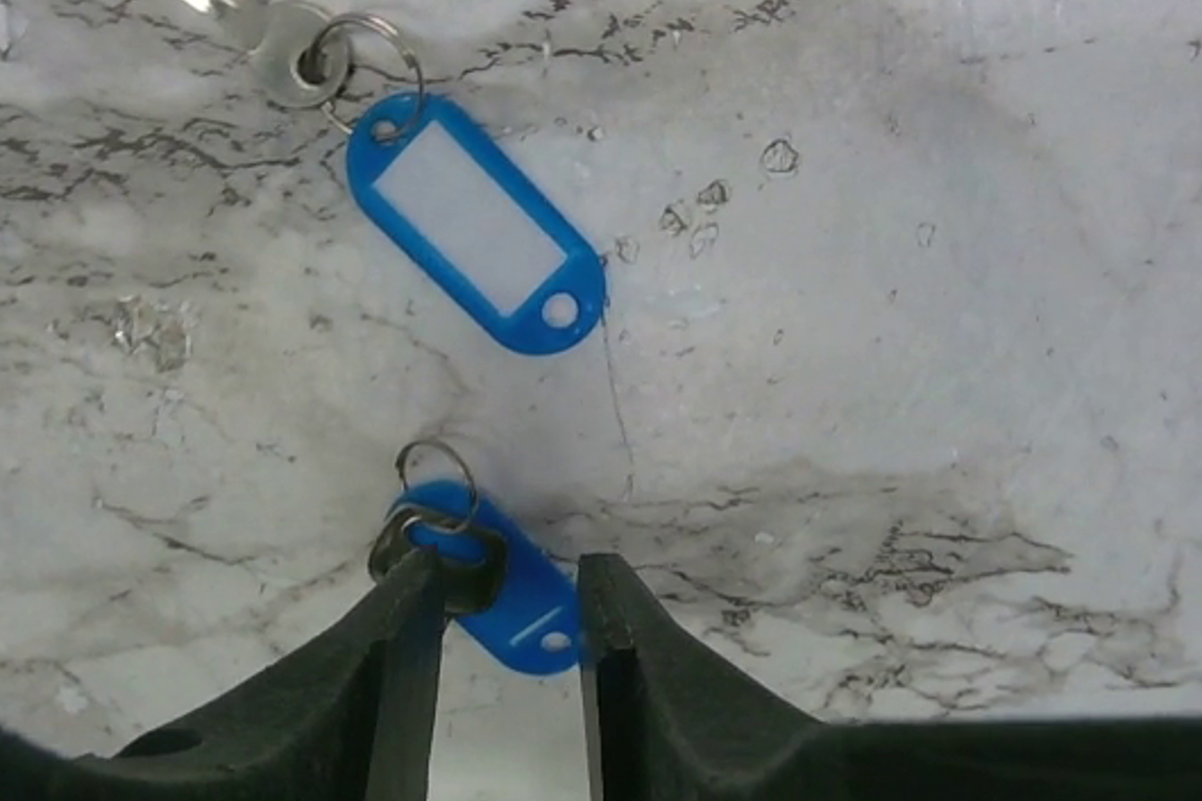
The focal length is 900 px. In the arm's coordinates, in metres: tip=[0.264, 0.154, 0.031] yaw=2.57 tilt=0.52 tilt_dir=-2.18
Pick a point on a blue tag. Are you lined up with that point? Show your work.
Blue tag: at (443, 191)
Where the gripper would land: (510, 528)
Gap right in the picture ≈ -0.010 m
Gap up in the picture ≈ 0.059 m
Picture right, in the arm's axes = (cos(yaw), sin(yaw)) = (cos(2.57), sin(2.57)) = (-0.841, 0.541)
Picture up, in the arm's axes = (-sin(yaw), cos(yaw)) = (-0.541, -0.841)
Move = gap right * picture right + gap up * picture up = -0.010 * (-0.841, 0.541) + 0.059 * (-0.541, -0.841) = (-0.024, -0.055) m
Goal = tip + move = (0.264, 0.154) + (-0.024, -0.055) = (0.240, 0.099) m
Distance to move = sqrt((-0.024)^2 + (-0.055)^2) = 0.060 m
Lined up (within 0.02 m)? 0.060 >= 0.02, so no
